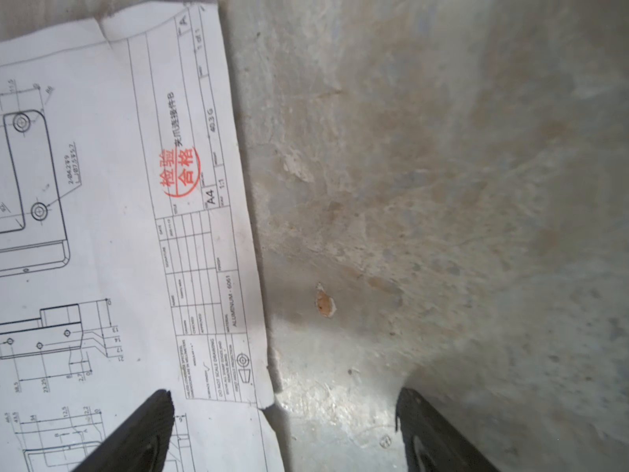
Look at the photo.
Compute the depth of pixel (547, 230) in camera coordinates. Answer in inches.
~3.3 in
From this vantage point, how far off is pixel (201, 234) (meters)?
~0.120 m
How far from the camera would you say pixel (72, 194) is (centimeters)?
~12.5 cm
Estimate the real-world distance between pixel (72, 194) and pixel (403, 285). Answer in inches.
~6.5 in
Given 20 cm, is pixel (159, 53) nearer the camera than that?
yes
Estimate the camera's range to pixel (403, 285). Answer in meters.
~0.098 m
